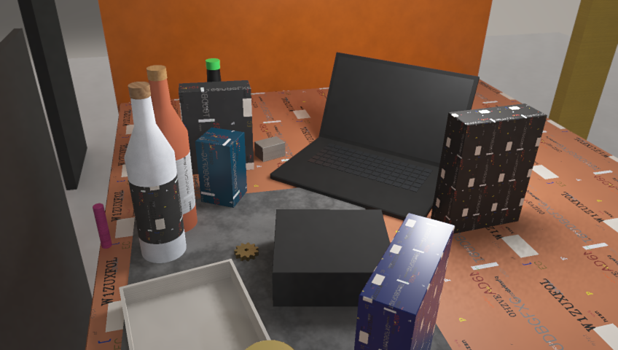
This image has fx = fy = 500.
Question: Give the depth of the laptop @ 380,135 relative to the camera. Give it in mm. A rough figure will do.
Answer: 1197

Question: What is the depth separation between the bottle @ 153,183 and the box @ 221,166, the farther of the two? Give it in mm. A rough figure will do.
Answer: 186

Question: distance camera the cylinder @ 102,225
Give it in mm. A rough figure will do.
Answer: 852

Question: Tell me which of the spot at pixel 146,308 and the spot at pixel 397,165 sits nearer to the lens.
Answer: spot at pixel 146,308

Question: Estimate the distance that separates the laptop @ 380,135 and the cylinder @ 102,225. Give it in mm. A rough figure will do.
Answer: 655

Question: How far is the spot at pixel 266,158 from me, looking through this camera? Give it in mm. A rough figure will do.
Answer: 1170

